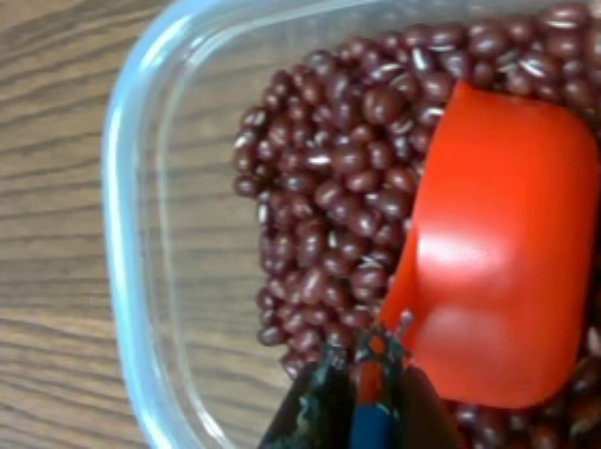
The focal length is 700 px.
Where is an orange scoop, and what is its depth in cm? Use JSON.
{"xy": [490, 279], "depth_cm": 12.3}
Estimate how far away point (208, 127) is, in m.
0.224
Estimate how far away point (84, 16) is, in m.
0.244
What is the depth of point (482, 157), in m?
0.128
